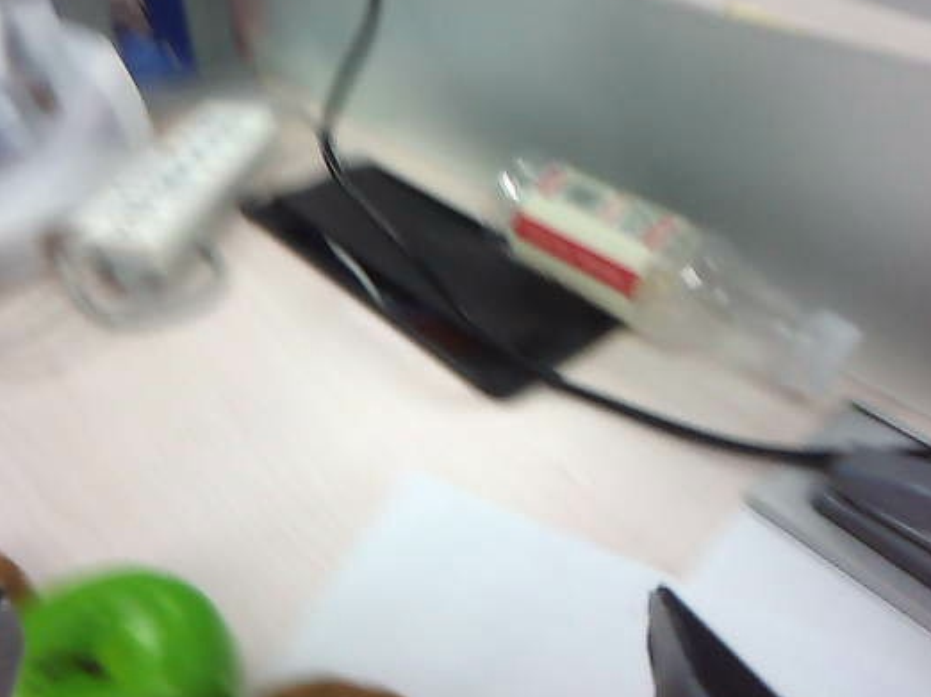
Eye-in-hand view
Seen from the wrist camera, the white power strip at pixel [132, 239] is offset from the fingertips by 16 centimeters left.
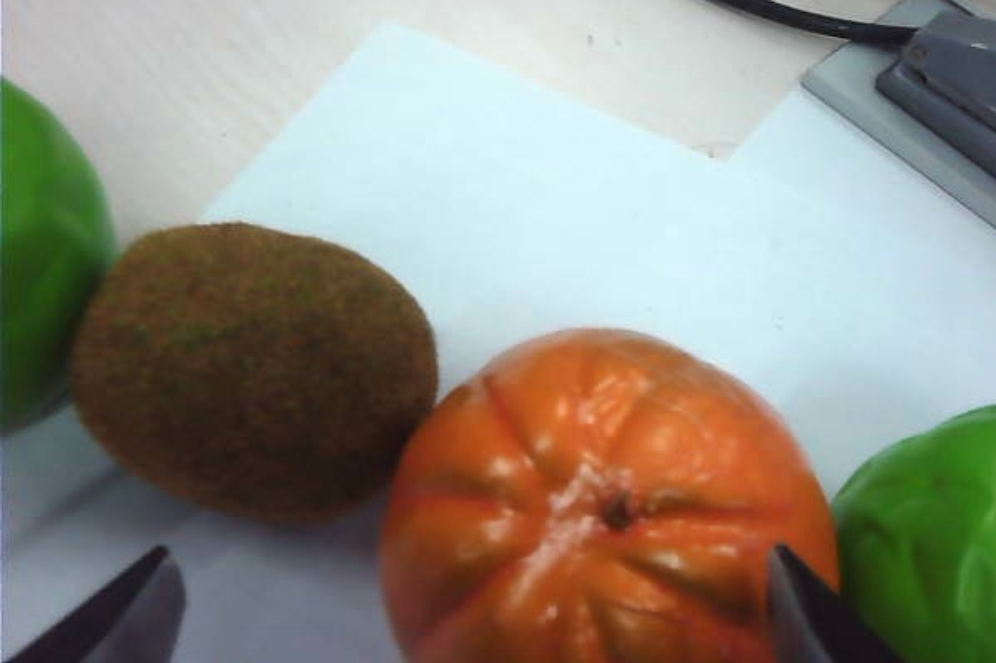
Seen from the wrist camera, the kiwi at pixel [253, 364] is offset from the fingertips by 4 centimeters left.
